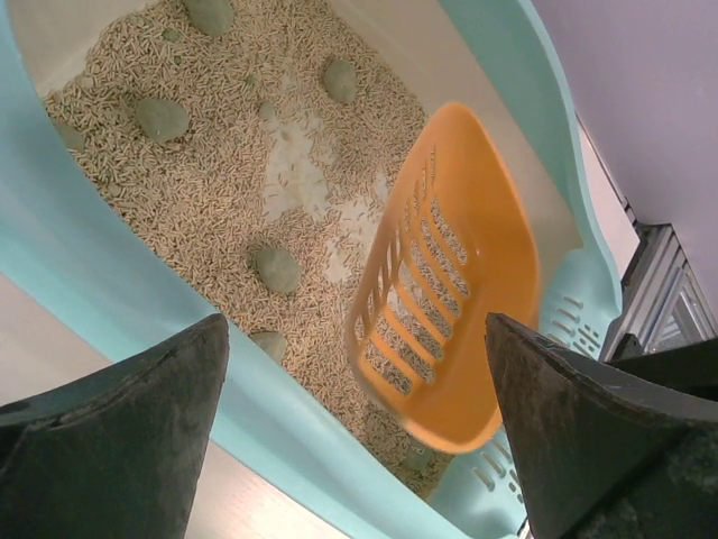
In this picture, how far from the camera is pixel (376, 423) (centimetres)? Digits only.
36.2
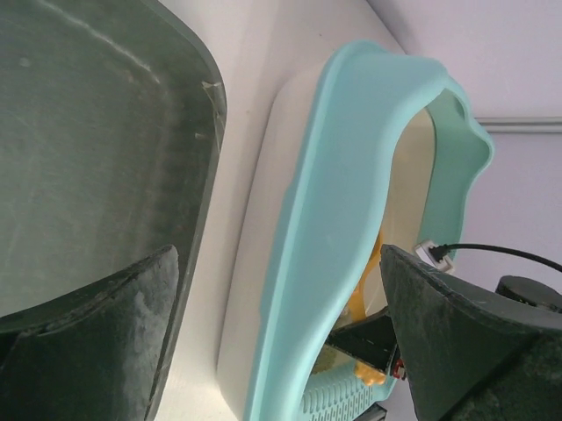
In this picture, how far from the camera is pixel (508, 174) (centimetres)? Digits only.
76.3
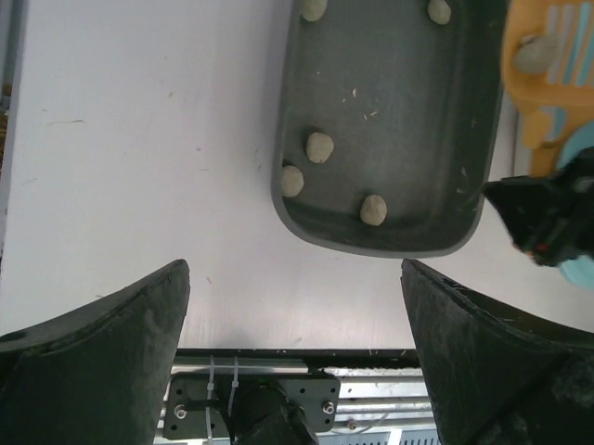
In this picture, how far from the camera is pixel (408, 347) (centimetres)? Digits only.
48.3
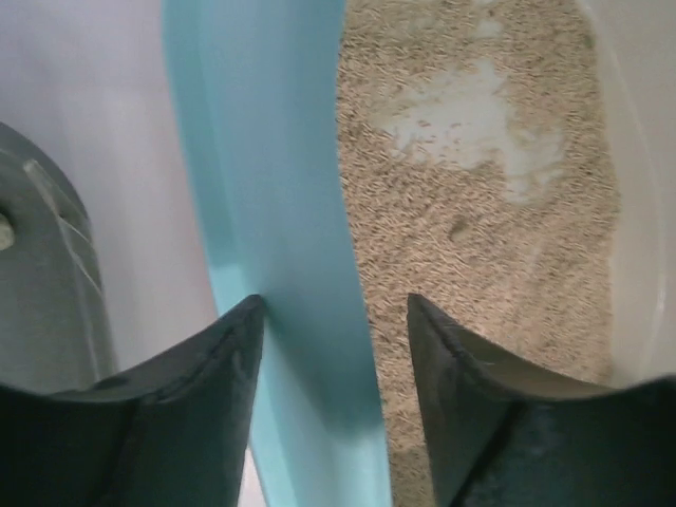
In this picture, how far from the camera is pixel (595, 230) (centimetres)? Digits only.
33.4
